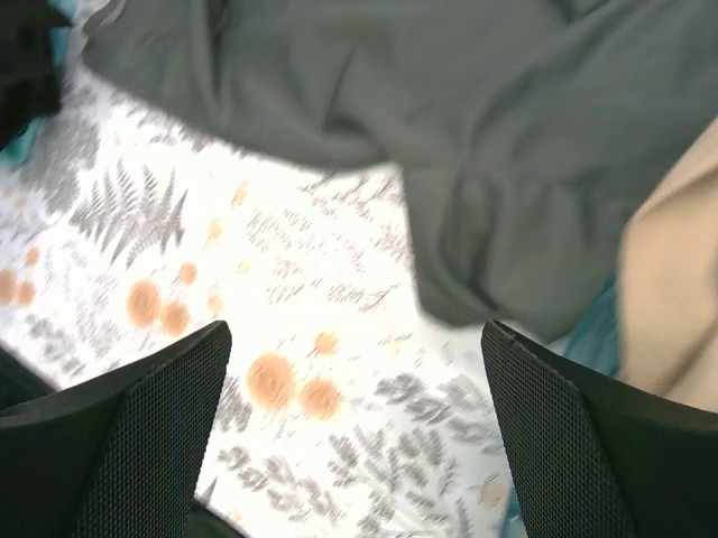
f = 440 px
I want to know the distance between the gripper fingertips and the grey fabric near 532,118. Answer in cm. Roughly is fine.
around 18cm
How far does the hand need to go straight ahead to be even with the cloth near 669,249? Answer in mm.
around 6mm
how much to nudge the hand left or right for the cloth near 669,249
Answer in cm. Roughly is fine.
right by 9cm
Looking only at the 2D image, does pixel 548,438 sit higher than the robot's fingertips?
no
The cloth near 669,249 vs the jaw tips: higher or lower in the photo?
higher
